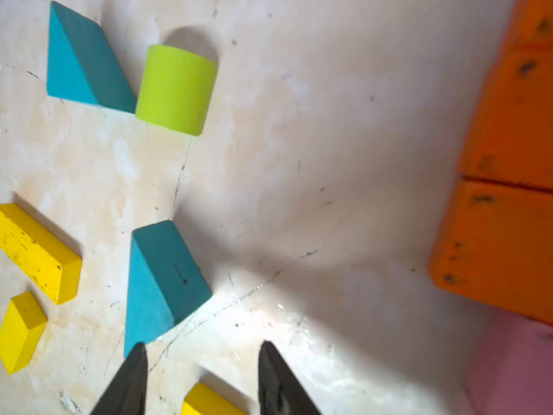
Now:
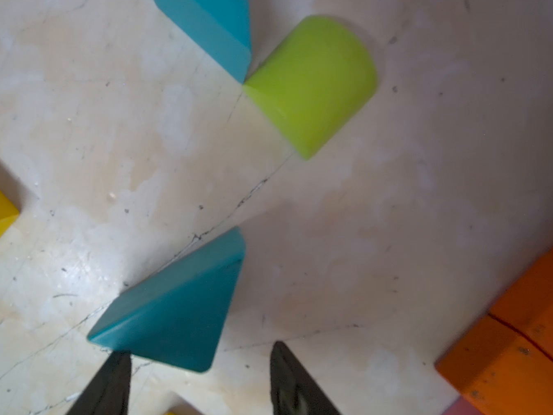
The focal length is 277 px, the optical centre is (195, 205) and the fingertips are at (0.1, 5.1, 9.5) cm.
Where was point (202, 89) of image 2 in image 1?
[128, 133]
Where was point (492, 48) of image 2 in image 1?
out of view
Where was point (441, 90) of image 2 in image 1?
[269, 13]
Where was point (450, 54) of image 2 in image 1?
out of view
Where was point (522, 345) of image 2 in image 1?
[478, 193]
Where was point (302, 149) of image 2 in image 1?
[191, 132]
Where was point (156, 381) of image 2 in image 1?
[182, 355]
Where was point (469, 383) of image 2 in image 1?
[437, 268]
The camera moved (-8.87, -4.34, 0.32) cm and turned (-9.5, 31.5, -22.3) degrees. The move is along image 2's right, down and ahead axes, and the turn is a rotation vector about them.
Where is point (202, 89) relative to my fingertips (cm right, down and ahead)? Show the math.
In image 1: (128, 133)
Lens distortion: small
Without the rotation = (128, 133) rotated by (9.5, -31.5, 22.3) degrees = (-27, -21)
Disparity in x = -27 − 202 = -229 px
Pixels from centre = -27 − 195 = -222 px
Depth = (focal length × move right − pixels from centre × move ahead) / disparity = (277 × (-8.87) − (-222) × 0.32) / (-229) = (-2456.99 − (-71.04)) / (-229) = -2385.95 / (-229) = 10.4 cm
Right of the camera ≈ 0.3 cm
Down from the camera ≈ -4.1 cm
From the fingertips = (right, down, depth) − fingertips = (0.3, -4.1, 10.4) − (0.1, 5.1, 9.5) = (0.2, -9.2, 0.9) cm
If I closed now, would that point be between the fingertips? no
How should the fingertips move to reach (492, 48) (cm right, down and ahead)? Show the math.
In image 1: out of view, so can't triangulate
Estimated depth ≈ 9.7 cm
Right of the camera ≈ 10.5 cm
Down from the camera ≈ -5.2 cm
From the fingertips = (right, down, depth) − fingertips = (10.5, -5.2, 9.7) − (0.1, 5.1, 9.5) = (10.4, -10.3, 0.2) cm
If I closed now, would that point be between the fingertips? no
